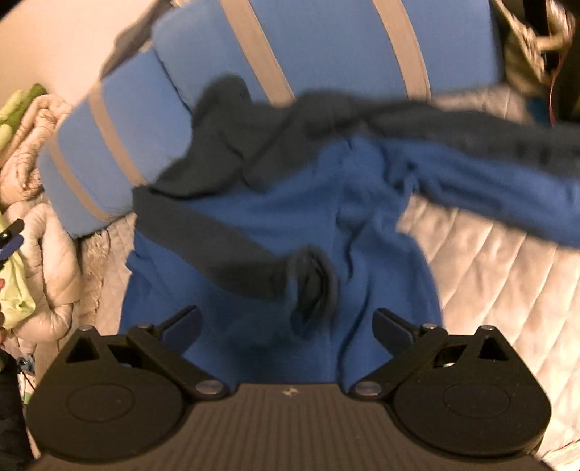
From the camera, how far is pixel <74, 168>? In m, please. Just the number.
0.501

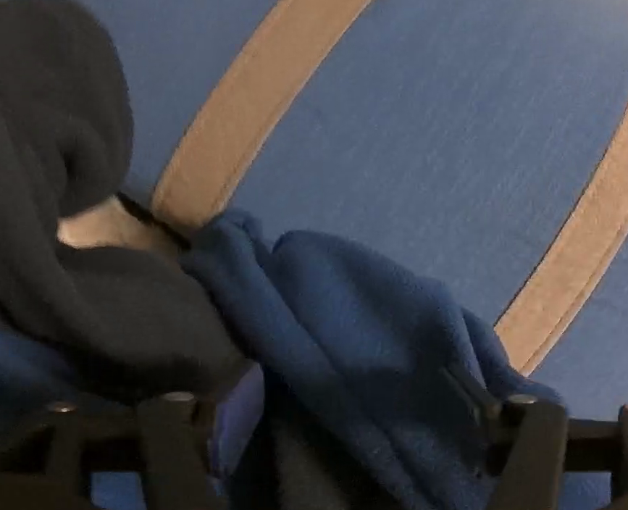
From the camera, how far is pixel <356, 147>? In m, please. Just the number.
0.294

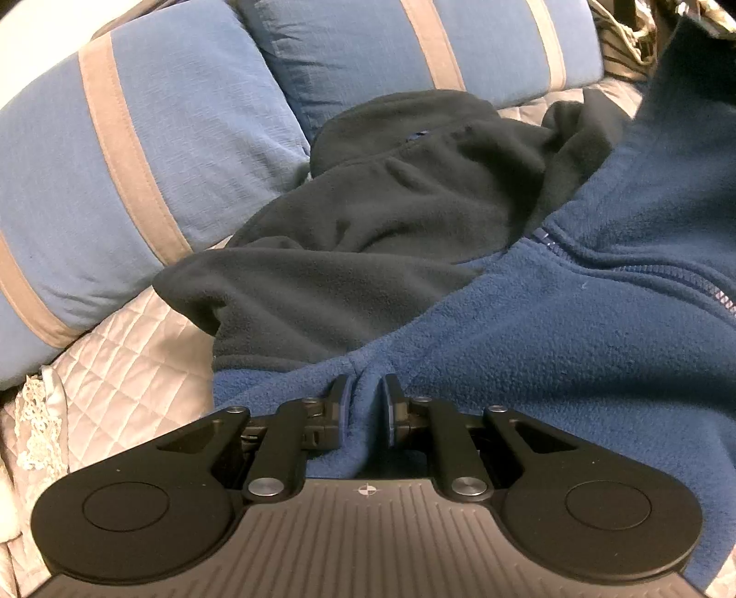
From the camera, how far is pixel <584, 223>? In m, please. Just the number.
0.160

